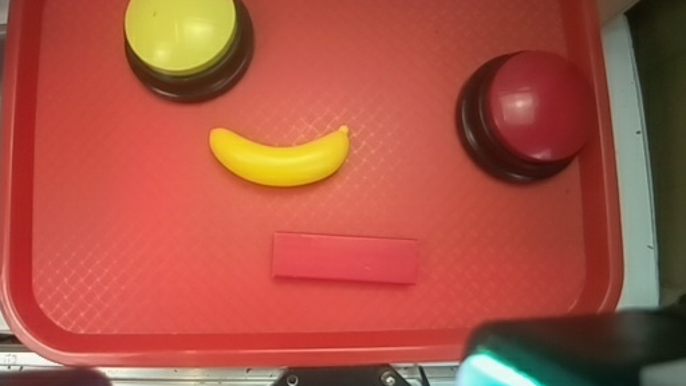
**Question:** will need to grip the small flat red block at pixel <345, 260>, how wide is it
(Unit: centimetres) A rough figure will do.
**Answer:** About 3 cm

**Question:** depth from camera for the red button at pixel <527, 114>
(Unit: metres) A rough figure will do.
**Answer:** About 0.27 m

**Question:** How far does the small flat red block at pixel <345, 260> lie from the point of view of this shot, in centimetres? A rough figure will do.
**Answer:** About 28 cm

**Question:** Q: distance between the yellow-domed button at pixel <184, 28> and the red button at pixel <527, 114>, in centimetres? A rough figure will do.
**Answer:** About 22 cm

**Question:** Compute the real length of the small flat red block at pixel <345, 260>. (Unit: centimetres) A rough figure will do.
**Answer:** About 9 cm

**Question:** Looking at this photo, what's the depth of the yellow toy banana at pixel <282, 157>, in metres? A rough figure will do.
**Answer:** About 0.28 m

